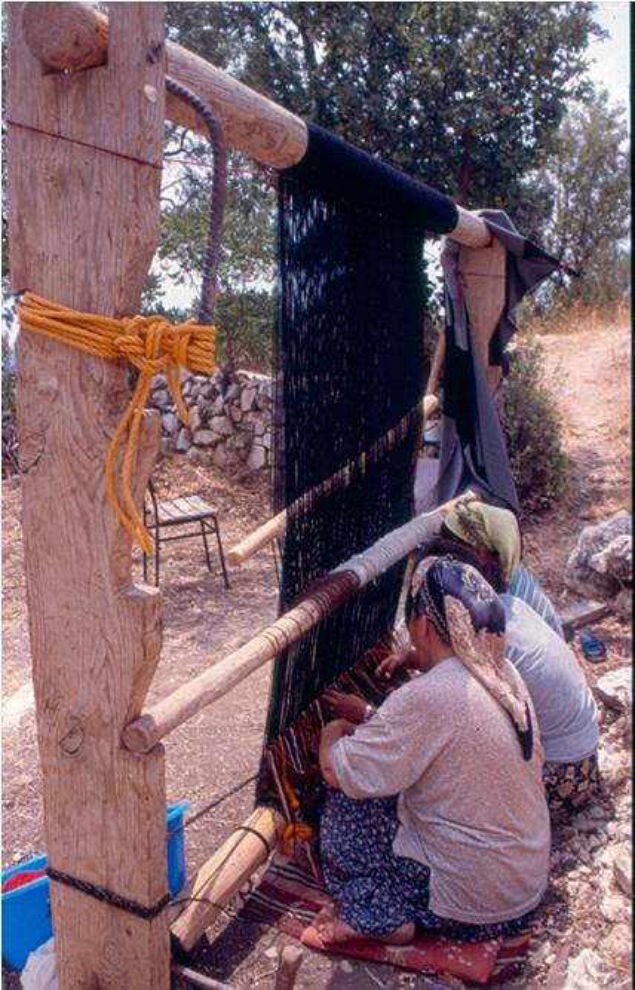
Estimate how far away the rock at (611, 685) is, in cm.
341.2
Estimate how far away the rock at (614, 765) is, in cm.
299.7
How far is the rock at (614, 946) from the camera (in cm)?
224.4
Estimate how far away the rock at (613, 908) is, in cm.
235.9
